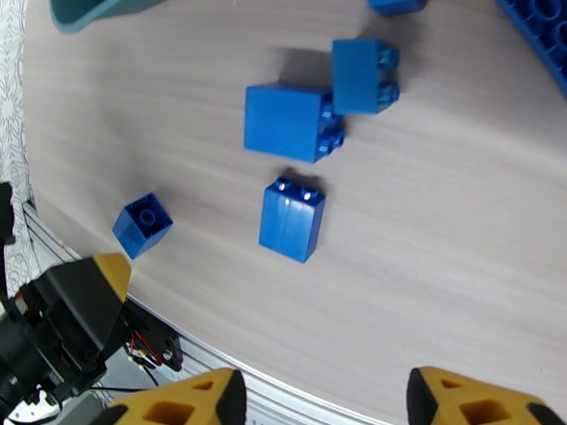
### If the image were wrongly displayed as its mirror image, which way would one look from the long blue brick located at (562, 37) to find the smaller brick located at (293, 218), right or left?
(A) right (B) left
A

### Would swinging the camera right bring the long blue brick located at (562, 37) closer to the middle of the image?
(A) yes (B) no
A

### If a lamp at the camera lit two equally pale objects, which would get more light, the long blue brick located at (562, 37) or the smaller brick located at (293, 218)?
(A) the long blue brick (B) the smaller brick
A

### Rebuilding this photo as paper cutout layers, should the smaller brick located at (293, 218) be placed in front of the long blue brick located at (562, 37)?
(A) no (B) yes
A

